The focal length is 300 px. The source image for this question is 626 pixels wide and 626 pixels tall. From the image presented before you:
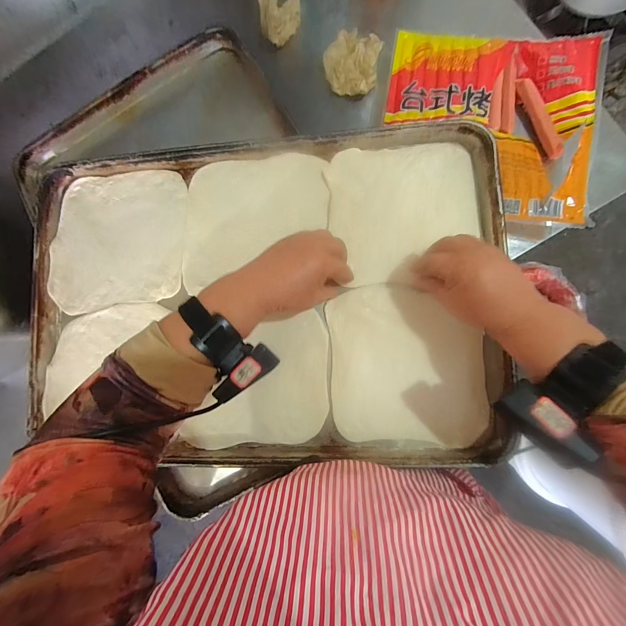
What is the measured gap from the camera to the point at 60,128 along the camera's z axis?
46.9 cm

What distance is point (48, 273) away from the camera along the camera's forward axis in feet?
1.392

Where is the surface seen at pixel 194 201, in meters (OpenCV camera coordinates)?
(-0.163, -0.152, 0.416)

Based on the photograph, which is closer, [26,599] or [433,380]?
[26,599]

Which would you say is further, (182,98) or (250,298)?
(182,98)

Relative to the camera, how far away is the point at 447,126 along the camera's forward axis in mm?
370

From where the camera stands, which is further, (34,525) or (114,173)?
(114,173)

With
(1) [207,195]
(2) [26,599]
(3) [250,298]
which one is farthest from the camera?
(1) [207,195]

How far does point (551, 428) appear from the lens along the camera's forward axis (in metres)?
0.233

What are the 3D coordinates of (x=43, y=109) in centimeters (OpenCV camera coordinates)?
(-52.5, -39.5, 58.8)

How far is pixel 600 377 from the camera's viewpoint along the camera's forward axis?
229mm

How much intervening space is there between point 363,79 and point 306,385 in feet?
1.551

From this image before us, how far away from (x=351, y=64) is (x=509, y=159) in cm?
28.3

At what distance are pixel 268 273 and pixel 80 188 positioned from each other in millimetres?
362

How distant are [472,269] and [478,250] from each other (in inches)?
0.89

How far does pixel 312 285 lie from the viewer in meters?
0.313

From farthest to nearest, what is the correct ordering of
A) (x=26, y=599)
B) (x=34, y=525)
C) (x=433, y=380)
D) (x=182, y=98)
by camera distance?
(x=182, y=98) > (x=433, y=380) > (x=34, y=525) > (x=26, y=599)

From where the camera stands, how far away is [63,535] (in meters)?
0.174

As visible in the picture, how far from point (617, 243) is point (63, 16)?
1785mm

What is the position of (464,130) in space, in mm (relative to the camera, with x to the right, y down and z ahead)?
(183, -220, 371)

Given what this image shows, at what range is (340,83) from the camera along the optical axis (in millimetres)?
490

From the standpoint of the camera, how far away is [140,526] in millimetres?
202

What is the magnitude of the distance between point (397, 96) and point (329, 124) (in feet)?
0.357
